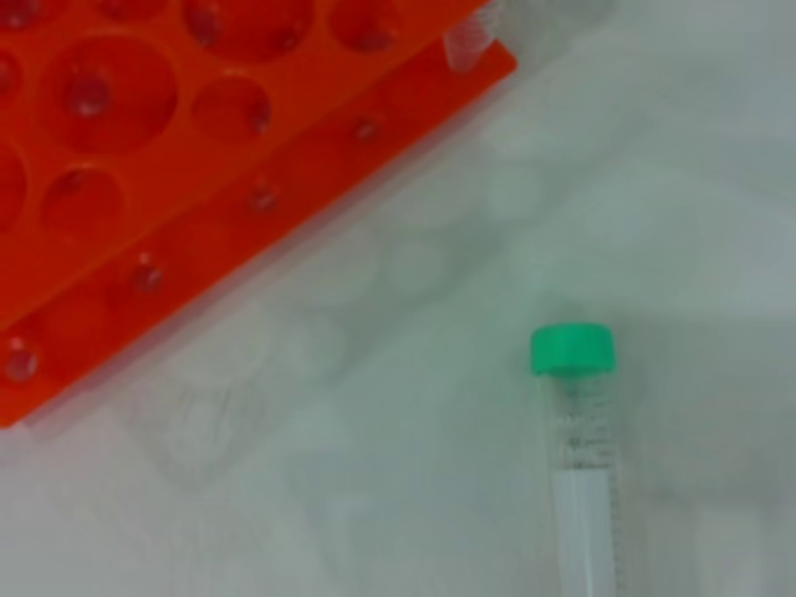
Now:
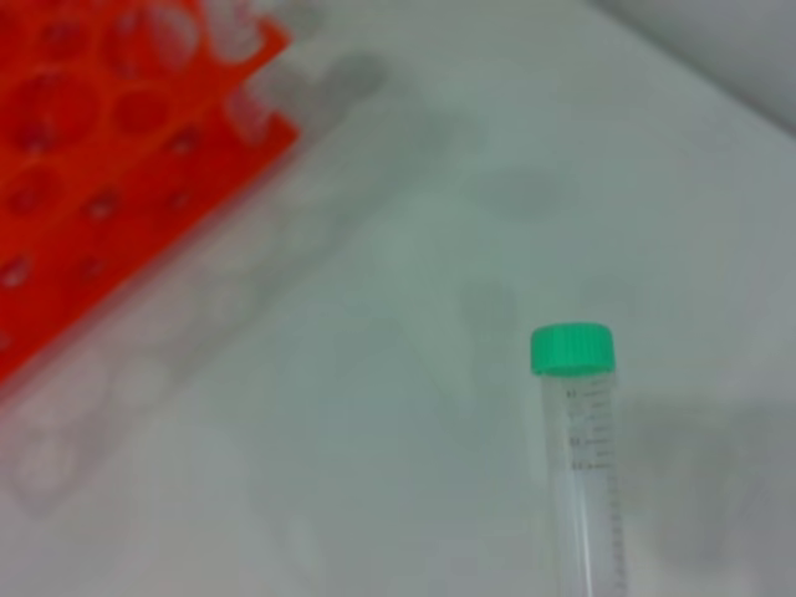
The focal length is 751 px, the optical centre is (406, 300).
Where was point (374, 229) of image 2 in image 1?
[595, 197]
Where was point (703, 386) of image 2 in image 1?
out of view
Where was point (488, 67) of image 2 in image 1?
[746, 8]
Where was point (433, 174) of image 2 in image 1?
[671, 136]
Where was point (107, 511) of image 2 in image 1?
[264, 500]
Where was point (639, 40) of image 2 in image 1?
out of view
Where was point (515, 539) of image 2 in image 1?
out of view
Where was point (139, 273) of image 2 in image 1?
[315, 215]
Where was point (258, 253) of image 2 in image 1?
[453, 208]
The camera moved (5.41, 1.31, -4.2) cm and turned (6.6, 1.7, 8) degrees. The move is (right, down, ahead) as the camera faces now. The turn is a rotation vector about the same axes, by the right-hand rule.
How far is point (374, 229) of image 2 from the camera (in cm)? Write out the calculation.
Match in image 1: (595, 197)
Lens distortion: small
With the camera's turn undone = (595, 197) rotated by (-6.6, -1.7, -8) degrees = (560, 261)
Disparity in x = 560 - 374 = 186 px
Pixels from centre = 560 - 406 = 154 px
Depth = (focal length × move right - pixels from centre × move ahead) / disparity = (751 × 5.41 - 154 × (-4.2)) / 186 = (4062.91 - (-646.8)) / 186 = 4709.71 / 186 = 25.3 cm
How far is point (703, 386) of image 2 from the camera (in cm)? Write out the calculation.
Match in image 1: out of view, so can't triangulate
Depth ≈ 24.2 cm
